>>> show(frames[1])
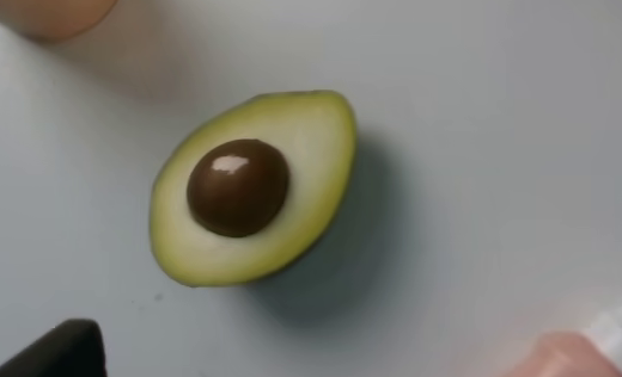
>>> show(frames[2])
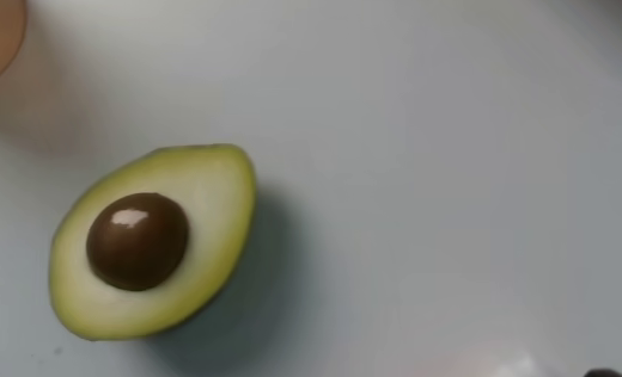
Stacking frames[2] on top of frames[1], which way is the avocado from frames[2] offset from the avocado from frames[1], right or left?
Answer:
left
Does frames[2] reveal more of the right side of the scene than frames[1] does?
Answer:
yes
